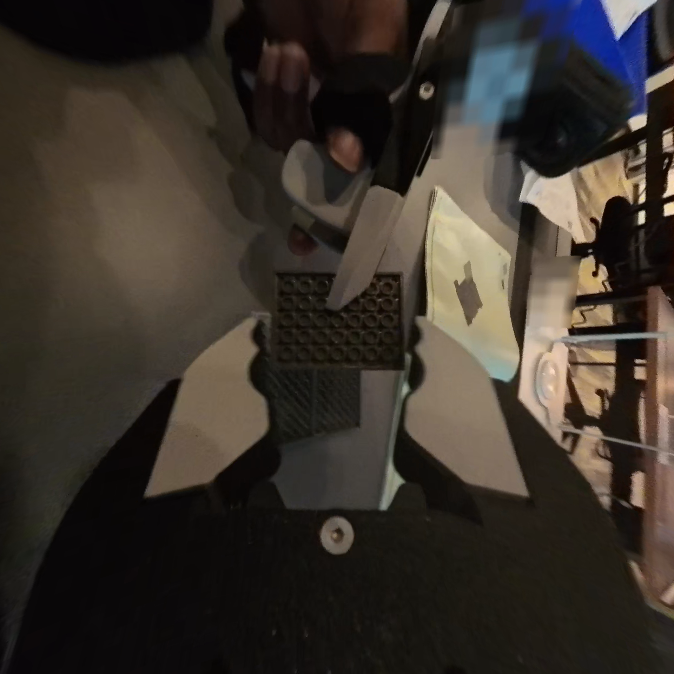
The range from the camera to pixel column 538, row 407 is 43.4 cm.
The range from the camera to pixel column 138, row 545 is 5.2 cm.
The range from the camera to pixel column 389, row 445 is 26.1 cm.
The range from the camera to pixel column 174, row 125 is 17.3 cm.
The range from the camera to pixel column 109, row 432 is 15.0 cm.
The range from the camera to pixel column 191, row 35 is 17.4 cm.
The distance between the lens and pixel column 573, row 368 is 242.4 cm.
